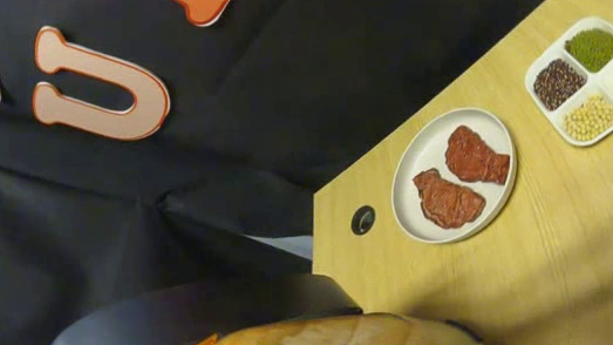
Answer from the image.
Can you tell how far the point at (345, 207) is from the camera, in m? About 0.766 metres.
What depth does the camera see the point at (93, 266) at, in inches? About 32.1 inches.
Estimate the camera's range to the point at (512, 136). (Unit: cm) About 46.3 centimetres.
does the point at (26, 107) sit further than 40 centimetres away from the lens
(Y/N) Y.
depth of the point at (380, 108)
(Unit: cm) About 69.8 centimetres.
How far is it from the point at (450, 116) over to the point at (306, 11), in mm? About 286 millimetres.
